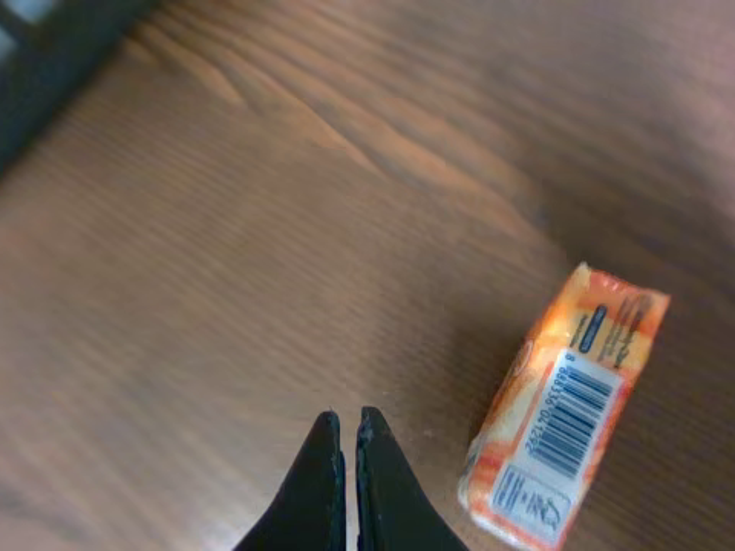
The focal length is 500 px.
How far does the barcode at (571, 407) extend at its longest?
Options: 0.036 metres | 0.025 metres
0.025 metres

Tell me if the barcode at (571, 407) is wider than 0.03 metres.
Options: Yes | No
No

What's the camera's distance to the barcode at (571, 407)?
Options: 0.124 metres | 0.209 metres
0.124 metres

